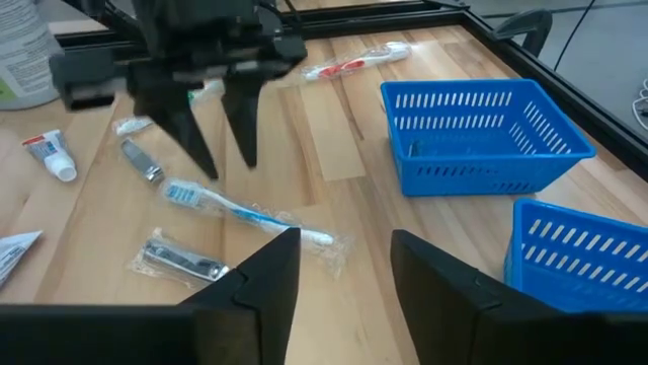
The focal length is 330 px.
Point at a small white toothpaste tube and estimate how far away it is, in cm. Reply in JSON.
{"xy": [46, 146], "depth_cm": 33.3}
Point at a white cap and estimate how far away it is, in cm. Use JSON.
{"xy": [59, 163], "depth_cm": 31.0}
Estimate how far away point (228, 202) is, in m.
0.292
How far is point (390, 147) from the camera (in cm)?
34.2
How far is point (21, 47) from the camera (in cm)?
36.9
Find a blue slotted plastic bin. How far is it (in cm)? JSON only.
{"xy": [484, 137], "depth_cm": 34.6}
